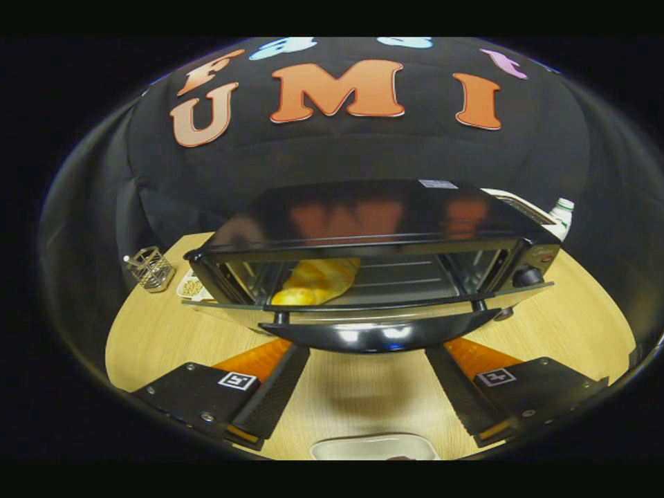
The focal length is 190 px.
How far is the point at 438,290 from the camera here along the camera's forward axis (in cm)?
25.5

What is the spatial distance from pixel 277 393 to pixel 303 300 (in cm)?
17.4

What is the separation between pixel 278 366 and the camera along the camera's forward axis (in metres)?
0.089

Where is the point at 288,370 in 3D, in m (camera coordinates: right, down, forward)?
(-0.029, 0.077, 0.094)

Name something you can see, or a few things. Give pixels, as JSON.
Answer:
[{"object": "white tray", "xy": [374, 448]}, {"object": "little dish", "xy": [191, 286]}, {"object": "glossy black handle", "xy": [377, 336]}, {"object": "black toaster oven", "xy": [374, 215]}, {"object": "round wooden table", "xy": [568, 331]}, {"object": "small wire basket", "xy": [150, 269]}]

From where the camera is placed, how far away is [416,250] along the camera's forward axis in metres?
0.152

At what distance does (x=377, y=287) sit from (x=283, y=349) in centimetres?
20.1

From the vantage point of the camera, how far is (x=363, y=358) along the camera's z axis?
24.0cm

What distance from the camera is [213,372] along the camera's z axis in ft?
0.204

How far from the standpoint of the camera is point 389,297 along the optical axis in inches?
10.37

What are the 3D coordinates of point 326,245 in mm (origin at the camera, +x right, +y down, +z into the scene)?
(-4, -2, 157)

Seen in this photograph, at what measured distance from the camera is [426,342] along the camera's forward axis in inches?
3.45

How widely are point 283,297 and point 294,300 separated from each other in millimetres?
18

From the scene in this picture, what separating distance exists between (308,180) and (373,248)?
55.6 centimetres

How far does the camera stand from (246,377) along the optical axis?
0.066m
